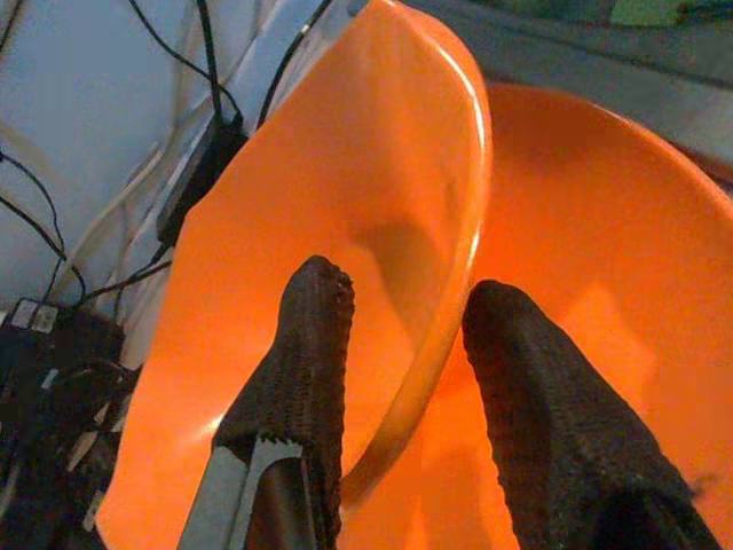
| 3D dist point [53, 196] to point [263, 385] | 0.484 m |
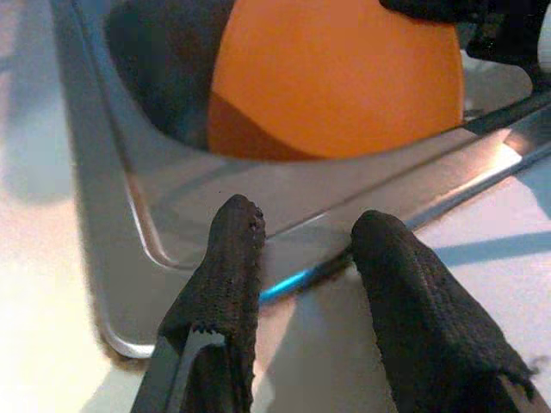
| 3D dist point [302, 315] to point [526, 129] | 0.129 m |
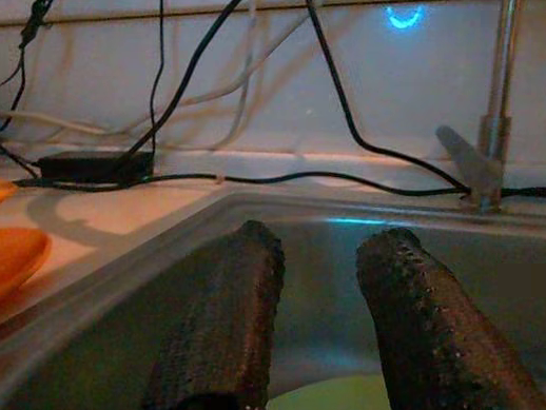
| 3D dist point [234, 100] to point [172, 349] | 0.462 m |
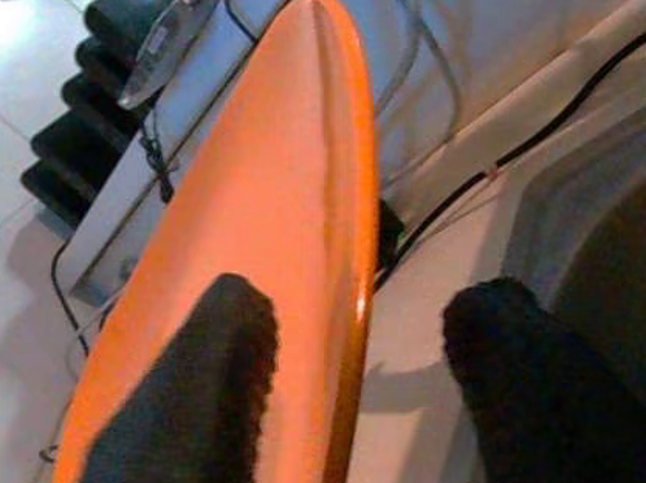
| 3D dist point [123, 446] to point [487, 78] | 0.412 m |
